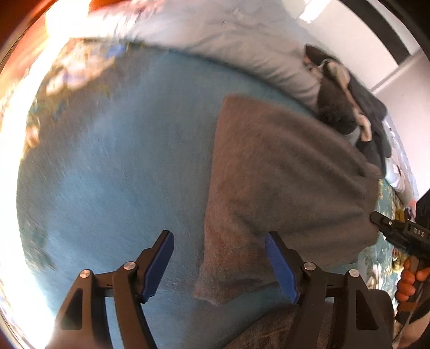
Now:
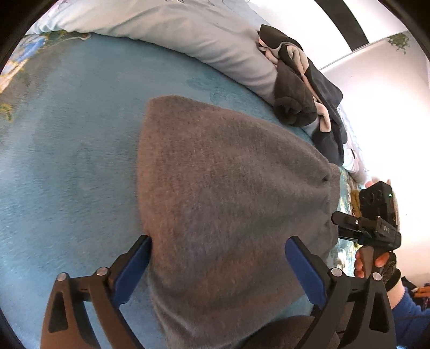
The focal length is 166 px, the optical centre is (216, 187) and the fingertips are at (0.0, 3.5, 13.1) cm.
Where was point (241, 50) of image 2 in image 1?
[289, 67]
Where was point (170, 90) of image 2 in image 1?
[238, 94]
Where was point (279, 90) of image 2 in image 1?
[321, 101]
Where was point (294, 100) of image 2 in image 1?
[335, 109]
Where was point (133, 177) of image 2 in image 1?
[210, 150]
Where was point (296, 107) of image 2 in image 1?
[336, 115]
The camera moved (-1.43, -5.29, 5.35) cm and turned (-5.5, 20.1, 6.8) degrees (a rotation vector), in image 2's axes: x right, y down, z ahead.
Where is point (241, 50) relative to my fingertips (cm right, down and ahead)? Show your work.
In image 1: (289, 67)
Lens distortion: too large to triangulate
Depth ≈ 19.7 cm
Right of the camera ≈ 4.0 cm
Down from the camera ≈ -22.0 cm
Offset = (right, down, depth) - fingertips = (4.0, -22.0, 19.7) - (0.0, 3.5, 13.1) = (4.0, -25.5, 6.6) cm
Would closing now pinch that exact spot? no
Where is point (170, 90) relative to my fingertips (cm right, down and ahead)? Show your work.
In image 1: (238, 94)
Lens distortion: too large to triangulate
Depth ≈ 17.4 cm
Right of the camera ≈ -5.7 cm
Down from the camera ≈ -12.0 cm
Offset = (right, down, depth) - fingertips = (-5.7, -12.0, 17.4) - (0.0, 3.5, 13.1) = (-5.7, -15.5, 4.3) cm
Would closing now pinch that exact spot? no
